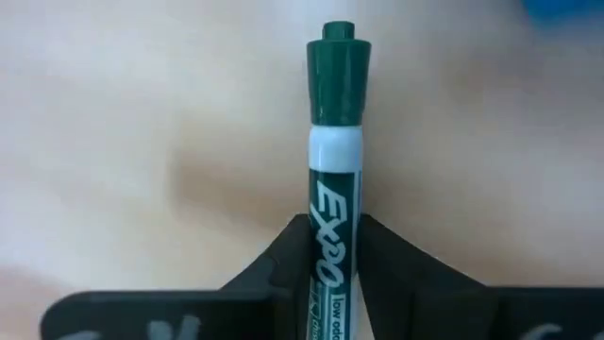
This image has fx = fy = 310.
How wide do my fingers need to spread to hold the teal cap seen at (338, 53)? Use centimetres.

1.7 cm

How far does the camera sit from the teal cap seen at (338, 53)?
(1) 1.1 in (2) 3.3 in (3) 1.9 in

2

